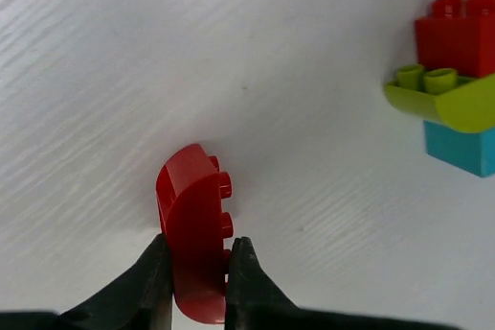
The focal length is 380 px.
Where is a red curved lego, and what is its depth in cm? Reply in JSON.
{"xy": [192, 186], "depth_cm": 11.8}
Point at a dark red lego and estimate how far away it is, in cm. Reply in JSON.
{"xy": [469, 35], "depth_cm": 11.7}
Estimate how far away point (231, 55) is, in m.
0.13
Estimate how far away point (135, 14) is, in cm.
12.1
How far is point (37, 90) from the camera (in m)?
0.13
